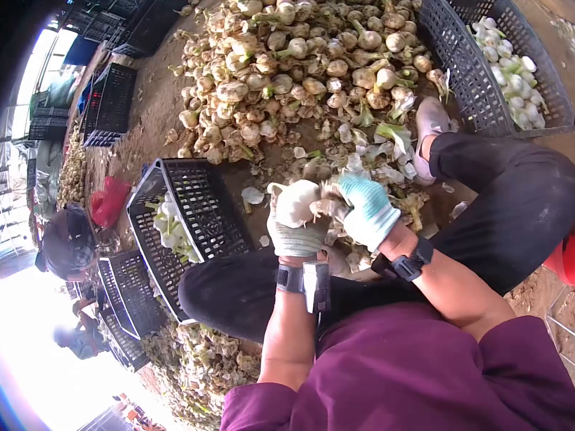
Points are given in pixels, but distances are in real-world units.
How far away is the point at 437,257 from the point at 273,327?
0.820 ft

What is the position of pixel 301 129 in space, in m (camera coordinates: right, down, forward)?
(0.035, -0.251, 0.611)

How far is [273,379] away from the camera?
0.781 ft

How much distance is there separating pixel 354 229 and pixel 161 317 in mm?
1243

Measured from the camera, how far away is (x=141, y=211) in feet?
2.21

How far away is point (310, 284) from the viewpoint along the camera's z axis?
0.27m

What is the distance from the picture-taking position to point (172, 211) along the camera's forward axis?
0.64m

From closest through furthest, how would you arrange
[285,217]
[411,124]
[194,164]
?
[285,217] → [411,124] → [194,164]

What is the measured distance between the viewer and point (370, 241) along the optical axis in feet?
0.81

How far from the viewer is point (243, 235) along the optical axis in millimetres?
709

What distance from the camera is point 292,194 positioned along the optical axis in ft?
0.94

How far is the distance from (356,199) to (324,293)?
0.414ft

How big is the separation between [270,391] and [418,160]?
540 millimetres

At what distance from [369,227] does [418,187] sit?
39.2 centimetres

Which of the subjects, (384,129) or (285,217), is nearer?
(285,217)

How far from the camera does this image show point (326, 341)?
0.29 metres

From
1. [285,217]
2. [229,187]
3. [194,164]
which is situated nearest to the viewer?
[285,217]

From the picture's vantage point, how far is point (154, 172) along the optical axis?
0.57 metres

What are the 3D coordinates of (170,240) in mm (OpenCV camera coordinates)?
(-402, 81, 679)

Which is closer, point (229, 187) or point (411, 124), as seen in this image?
point (411, 124)

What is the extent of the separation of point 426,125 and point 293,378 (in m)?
0.58

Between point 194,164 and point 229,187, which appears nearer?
point 194,164

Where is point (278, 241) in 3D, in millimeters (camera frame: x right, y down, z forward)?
(-14, 38, 325)
